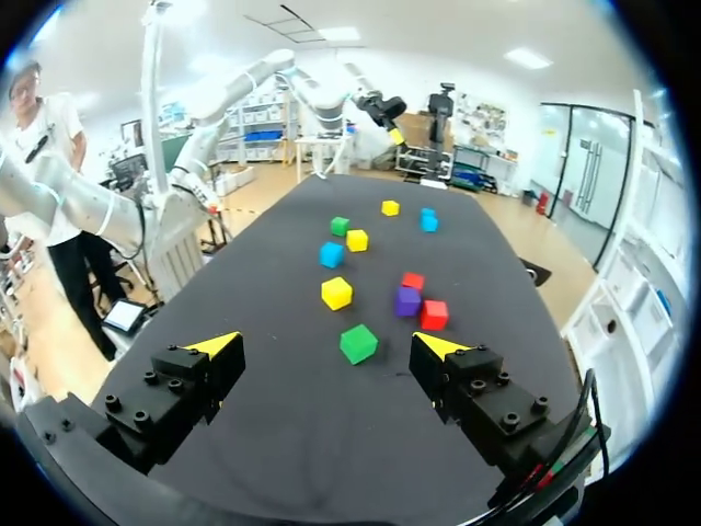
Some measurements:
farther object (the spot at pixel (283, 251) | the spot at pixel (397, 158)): The spot at pixel (397, 158)
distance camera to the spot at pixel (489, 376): 6 centimeters
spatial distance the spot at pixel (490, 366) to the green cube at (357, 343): 19 centimeters
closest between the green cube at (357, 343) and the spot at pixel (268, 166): The green cube at (357, 343)
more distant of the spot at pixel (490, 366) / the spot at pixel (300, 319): The spot at pixel (300, 319)
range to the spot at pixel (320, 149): 290 centimeters
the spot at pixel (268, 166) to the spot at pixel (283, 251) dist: 450 centimeters
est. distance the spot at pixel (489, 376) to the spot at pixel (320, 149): 321 centimeters
